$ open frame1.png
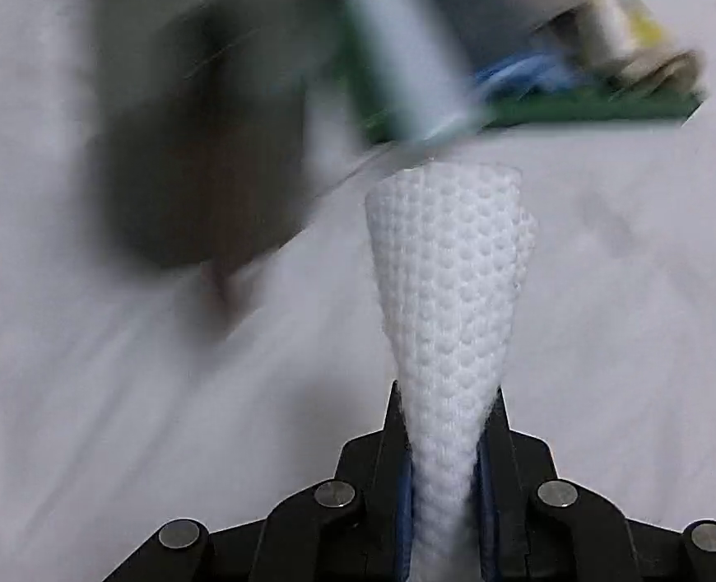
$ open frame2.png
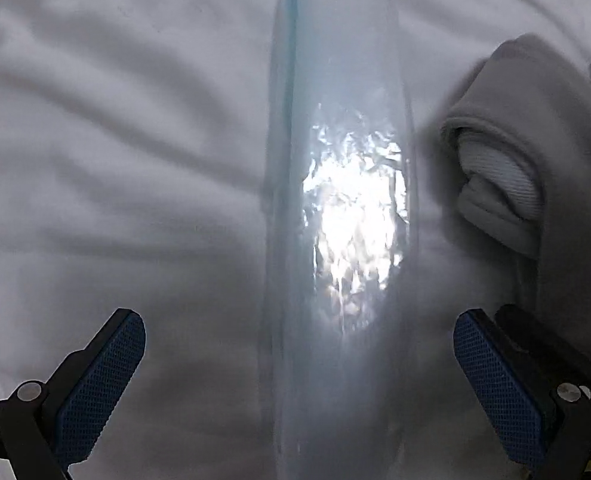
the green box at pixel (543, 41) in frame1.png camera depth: 10.5 inches
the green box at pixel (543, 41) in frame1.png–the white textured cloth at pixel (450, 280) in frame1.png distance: 9.7 inches
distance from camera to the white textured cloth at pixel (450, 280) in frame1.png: 3.8 inches
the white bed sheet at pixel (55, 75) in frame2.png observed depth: 4.3 inches
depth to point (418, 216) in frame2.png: 4.3 inches
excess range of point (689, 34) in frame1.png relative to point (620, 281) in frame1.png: 5.1 inches
